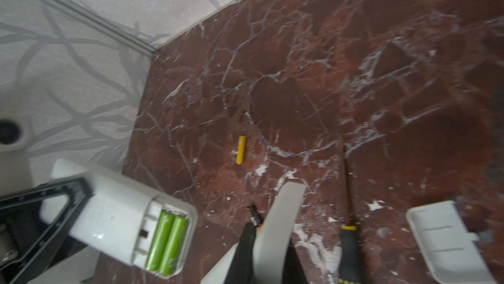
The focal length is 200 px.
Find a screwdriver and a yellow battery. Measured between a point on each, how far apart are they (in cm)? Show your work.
Screwdriver: pixel (351, 270), depth ~ 19.3 cm
Yellow battery: pixel (243, 138), depth ~ 34.5 cm
Difference in the image plane ~ 15.6 cm
Depth difference = 34.5 - 19.3 = 15.2 cm
Distance = sqrt(difference in the image plane**2 + depth difference**2) = sqrt(15.6**2 + 15.2**2) = 21.8 cm
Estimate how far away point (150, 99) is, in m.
0.65
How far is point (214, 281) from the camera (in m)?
0.29
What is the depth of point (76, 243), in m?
0.18
